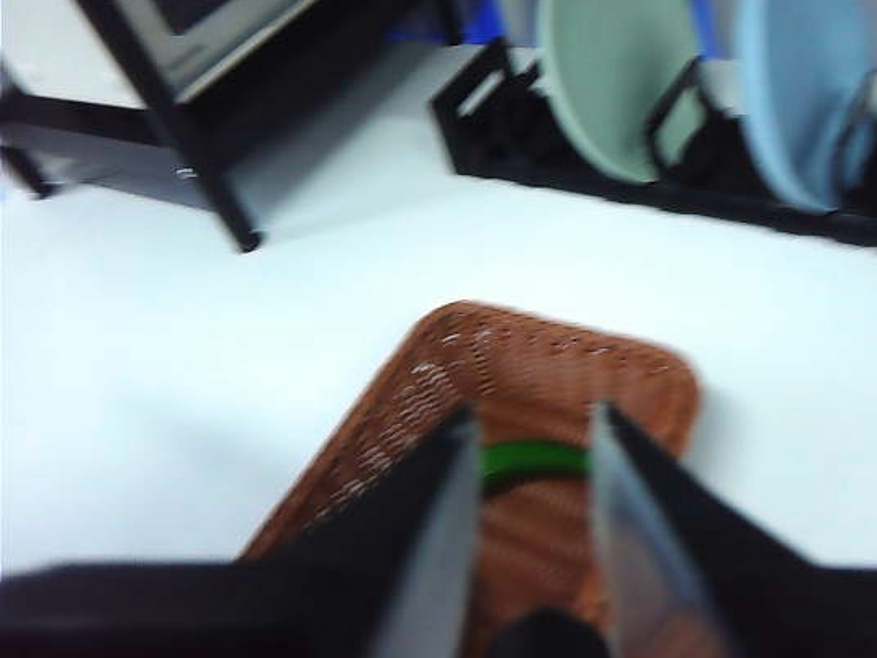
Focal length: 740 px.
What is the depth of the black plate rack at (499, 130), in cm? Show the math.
Physical span ≈ 13.1 cm
Opposite edges: (686, 213), (696, 60)
Apparent span = sqrt((696 - 686)^2 + (213 - 60)^2) = 153 px
Distance from the camera = focal length * physical span / apparent span = 740 * 13.1 / 153 = 63.4 cm
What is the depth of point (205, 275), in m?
0.684
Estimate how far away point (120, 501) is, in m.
0.518
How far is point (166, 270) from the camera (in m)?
0.704
